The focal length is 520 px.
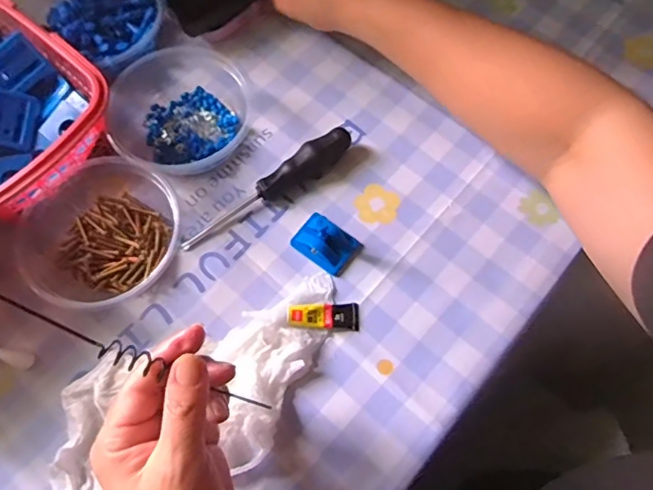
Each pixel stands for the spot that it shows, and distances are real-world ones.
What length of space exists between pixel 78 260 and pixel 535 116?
13.61 inches

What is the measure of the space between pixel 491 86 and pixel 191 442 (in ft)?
0.967

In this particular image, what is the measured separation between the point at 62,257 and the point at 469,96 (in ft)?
1.068

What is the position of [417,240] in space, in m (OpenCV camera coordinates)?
(0.072, -0.003, 0.410)

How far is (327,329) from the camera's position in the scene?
382 millimetres

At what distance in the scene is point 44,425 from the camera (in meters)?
0.368

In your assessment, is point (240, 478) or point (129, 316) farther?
point (129, 316)

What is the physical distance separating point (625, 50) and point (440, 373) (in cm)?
34.2

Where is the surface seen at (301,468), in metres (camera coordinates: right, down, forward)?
(-0.017, 0.152, 0.352)

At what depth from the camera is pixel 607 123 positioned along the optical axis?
31.5 centimetres

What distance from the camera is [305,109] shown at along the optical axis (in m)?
0.456

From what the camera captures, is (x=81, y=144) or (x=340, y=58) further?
(x=340, y=58)

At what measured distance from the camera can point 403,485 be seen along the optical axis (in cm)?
34.8

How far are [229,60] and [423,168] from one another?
0.656ft

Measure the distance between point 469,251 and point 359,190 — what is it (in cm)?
10.1

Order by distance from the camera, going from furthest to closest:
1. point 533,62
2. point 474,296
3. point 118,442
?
point 474,296, point 533,62, point 118,442

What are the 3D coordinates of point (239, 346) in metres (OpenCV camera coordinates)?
(-0.062, 0.072, 0.367)

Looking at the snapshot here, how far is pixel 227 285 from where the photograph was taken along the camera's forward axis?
401 mm

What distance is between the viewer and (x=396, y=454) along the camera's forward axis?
0.353 metres

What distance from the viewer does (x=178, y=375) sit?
26.2 centimetres

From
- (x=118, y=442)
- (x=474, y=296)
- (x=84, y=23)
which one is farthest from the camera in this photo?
(x=84, y=23)

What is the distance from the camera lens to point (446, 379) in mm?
371
